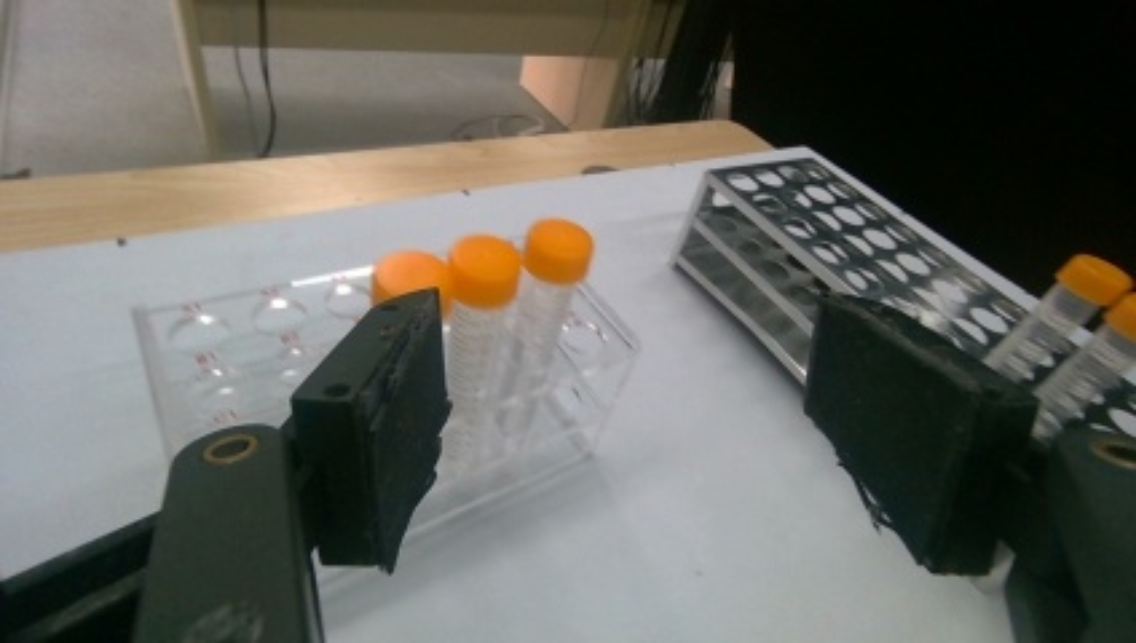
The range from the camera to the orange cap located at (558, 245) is 17 cm.
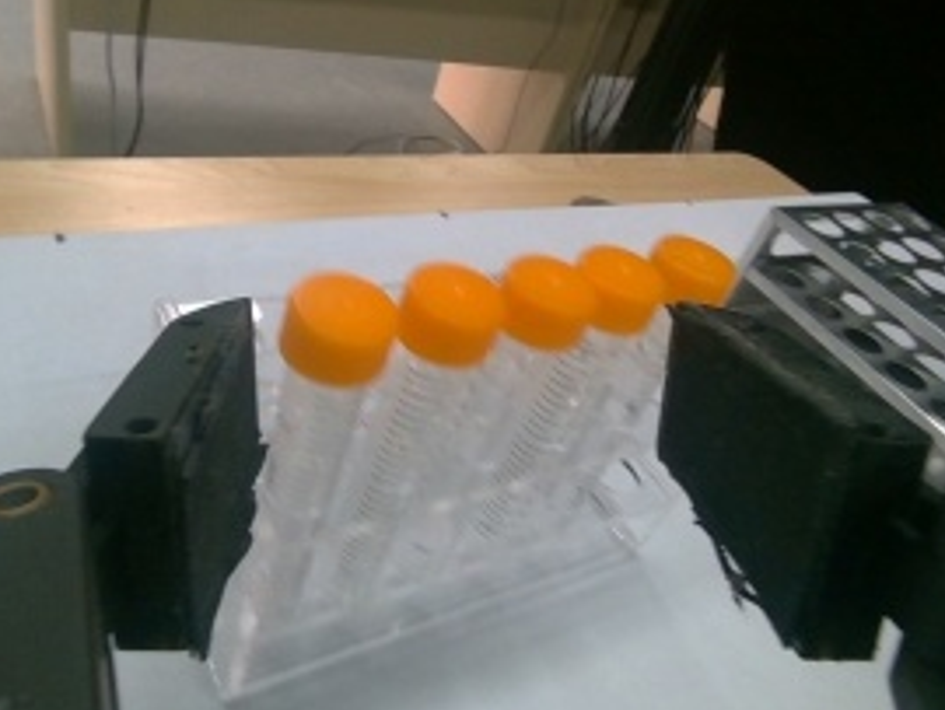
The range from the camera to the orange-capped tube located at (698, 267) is 18 cm.
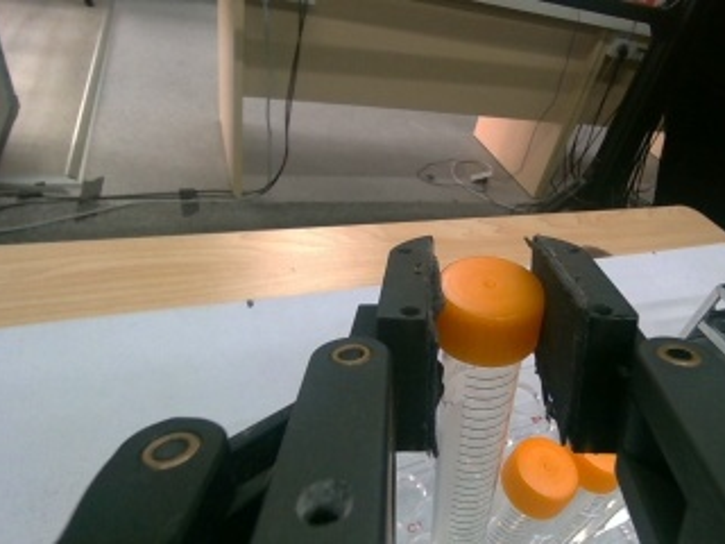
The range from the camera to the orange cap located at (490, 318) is 9 cm.
